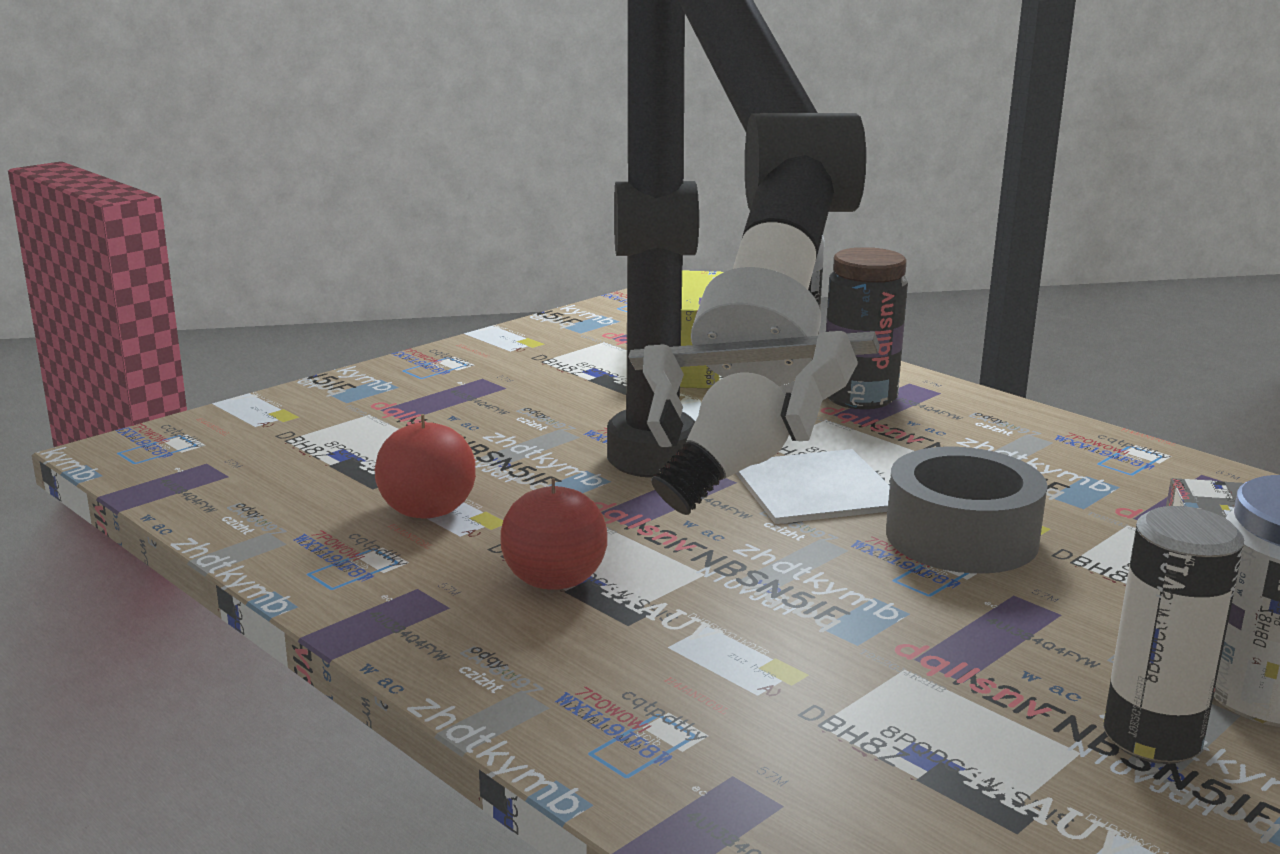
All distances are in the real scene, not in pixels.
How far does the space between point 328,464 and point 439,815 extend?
80.5 centimetres

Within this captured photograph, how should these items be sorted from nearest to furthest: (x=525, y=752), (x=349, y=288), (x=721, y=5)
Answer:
(x=525, y=752), (x=721, y=5), (x=349, y=288)

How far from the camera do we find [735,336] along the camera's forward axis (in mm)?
703

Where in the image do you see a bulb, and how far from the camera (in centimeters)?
(724, 439), 65.3 centimeters

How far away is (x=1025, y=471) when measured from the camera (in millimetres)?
993

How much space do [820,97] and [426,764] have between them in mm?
3073

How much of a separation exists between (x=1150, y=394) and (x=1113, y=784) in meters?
2.610

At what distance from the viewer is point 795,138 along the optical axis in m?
0.765

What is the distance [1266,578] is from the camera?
2.488 feet

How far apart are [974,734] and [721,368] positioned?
0.255 metres

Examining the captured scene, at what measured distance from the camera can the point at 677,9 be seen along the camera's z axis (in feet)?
3.256

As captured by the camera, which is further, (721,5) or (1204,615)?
(721,5)

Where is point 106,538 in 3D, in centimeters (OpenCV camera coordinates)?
(-94.6, 19.8, 245.9)

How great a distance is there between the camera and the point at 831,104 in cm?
362.7

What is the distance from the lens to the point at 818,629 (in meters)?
0.881

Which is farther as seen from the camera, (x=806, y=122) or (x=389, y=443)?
(x=389, y=443)

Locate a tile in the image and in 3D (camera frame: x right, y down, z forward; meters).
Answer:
(816, 486), at (0.136, 0.046, 1.067)

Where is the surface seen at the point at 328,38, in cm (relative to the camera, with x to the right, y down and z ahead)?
(-74.6, -93.0, 332.1)

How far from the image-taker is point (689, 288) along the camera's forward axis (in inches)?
51.38
